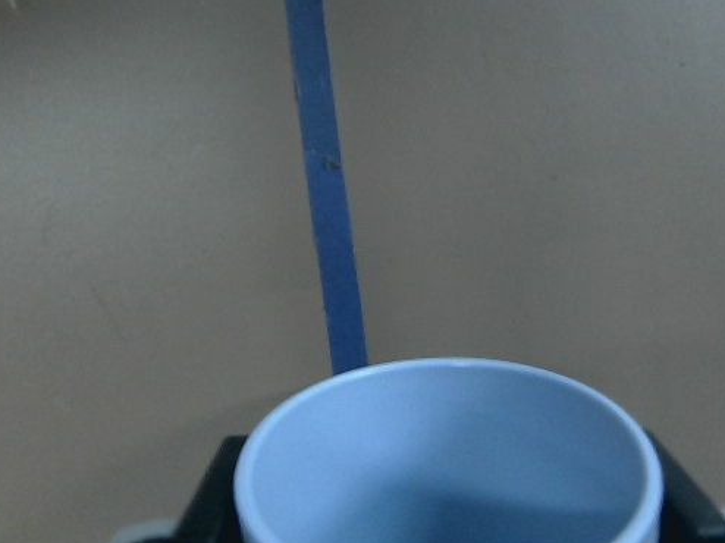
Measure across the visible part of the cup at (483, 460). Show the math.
Real size ≈ 8.3 cm
Endpoints: (239, 460), (656, 460)
Size in the image = 656 - 239 = 417 px
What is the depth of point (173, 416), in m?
0.185
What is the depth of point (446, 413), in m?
0.164
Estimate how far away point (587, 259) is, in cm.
20.0
